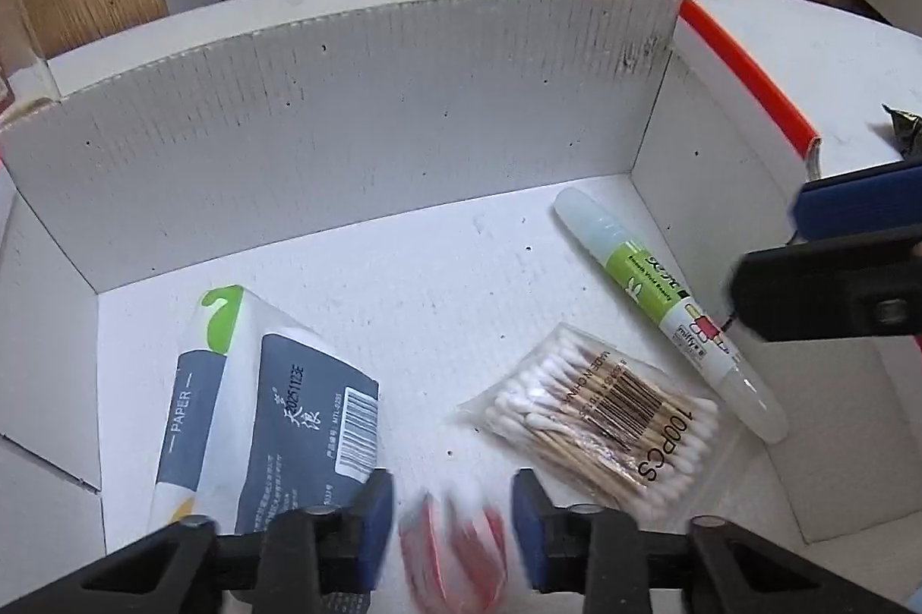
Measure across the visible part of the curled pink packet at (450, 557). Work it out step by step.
Physical size ≈ 3.5 cm
Edge pixels: (404, 565), (505, 549)
Apparent size = √((505 − 404)² + (565 − 549)²) = 102 px
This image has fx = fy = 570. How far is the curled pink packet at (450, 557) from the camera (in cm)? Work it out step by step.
Depth = focal length × physical size / apparent size = 570 × 3.5 / 102 = 19.6 cm
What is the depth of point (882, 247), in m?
0.07
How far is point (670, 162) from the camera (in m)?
0.23
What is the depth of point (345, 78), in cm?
18.9
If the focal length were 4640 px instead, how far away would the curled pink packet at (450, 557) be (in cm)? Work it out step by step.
Depth = focal length × physical size / apparent size = 4640 × 3.5 / 102 = 159.2 cm
